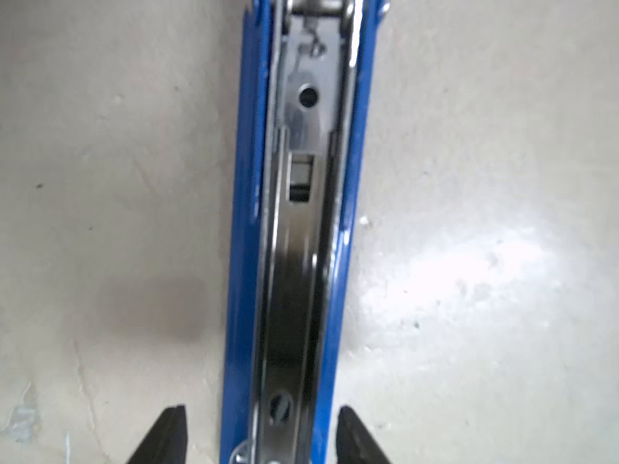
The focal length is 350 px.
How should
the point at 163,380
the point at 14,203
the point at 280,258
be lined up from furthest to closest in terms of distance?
the point at 163,380 → the point at 14,203 → the point at 280,258

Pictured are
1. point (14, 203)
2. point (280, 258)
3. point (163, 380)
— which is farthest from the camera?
point (163, 380)

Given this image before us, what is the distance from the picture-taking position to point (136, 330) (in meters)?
0.11

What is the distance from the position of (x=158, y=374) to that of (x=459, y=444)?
10.6 centimetres

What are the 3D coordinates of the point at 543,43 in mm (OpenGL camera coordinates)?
(56, 43, -95)

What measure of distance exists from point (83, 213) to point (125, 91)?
1.47 inches

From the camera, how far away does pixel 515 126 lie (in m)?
0.10

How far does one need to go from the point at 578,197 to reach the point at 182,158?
10.9 centimetres

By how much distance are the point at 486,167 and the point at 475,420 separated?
0.259 feet

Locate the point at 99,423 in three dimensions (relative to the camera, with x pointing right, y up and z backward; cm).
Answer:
(-7.8, -6.7, -12.0)

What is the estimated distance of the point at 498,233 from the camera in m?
0.11

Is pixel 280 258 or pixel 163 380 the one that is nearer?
pixel 280 258

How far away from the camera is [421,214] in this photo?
0.345ft

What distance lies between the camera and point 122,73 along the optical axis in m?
0.09

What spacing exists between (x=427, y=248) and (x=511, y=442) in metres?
0.07

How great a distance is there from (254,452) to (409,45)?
10.3 centimetres

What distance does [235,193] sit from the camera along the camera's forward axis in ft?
0.32

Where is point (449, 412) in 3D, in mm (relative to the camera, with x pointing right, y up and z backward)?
(45, -56, -125)

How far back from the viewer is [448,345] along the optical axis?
11.8cm

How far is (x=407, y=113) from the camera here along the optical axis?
0.10 meters

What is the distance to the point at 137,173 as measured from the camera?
0.315 feet

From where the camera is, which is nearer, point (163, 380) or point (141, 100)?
point (141, 100)

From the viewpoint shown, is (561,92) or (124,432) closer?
(561,92)
